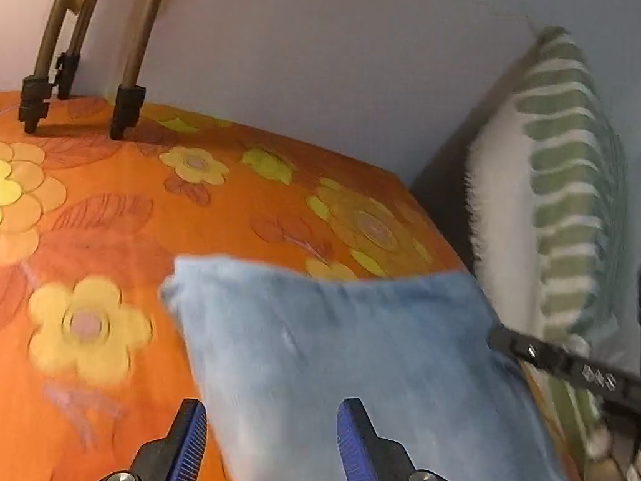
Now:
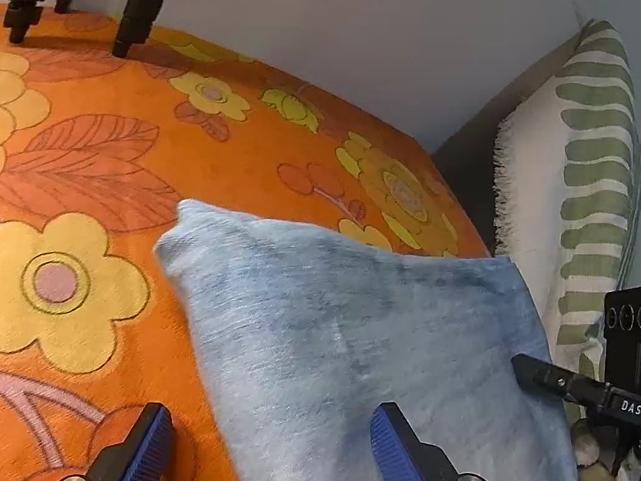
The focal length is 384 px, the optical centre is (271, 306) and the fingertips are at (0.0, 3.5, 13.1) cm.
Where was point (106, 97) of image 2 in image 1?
[110, 178]
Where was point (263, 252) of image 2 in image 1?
[229, 294]
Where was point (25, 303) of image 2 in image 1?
[65, 340]
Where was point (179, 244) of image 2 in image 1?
[169, 293]
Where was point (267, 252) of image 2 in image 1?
[232, 293]
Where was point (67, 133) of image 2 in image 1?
[82, 213]
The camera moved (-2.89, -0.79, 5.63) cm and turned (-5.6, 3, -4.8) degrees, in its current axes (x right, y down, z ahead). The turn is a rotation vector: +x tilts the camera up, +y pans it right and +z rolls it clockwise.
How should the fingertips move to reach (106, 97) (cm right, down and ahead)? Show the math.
Same point in image 1: (110, 178)
Lens distortion: too large to triangulate
Estimated depth ≈ 19.0 cm
Right of the camera ≈ -9.9 cm
Down from the camera ≈ -12.5 cm
From the fingertips = (right, down, depth) - fingertips = (-9.9, -12.5, 19.0) - (0.0, 3.5, 13.1) = (-9.9, -16.0, 5.9) cm
Would the fingertips close on that exact spot? no
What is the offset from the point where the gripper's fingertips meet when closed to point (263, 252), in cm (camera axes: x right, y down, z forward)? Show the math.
Same point in image 1: (229, 294)
Lens distortion: small
Without the rotation = (229, 294) rotated by (5.6, -3, 4.8) degrees = (211, 252)
Disparity in x = 211 - 263 = -52 px
Pixels from centre = 211 - 271 = -60 px
Depth = (focal length * move right - pixels from centre * move ahead) / disparity = (384 * (-2.89) - (-60) * 5.63) / (-52) = (-1109.76 - (-337.8)) / (-52) = -771.96 / (-52) = 14.8 cm
Right of the camera = (x - centre x) * depth / focal length = (263 - 271) * 14.8 / 384 = -0.3 cm
Down from the camera = (y - centre y) * depth / focal length = (252 - 306) * 14.8 / 384 = -2.1 cm
From the fingertips = (right, down, depth) - fingertips = (-0.3, -2.1, 14.8) - (0.0, 3.5, 13.1) = (-0.3, -5.6, 1.7) cm
Would the fingertips close on that exact spot? no
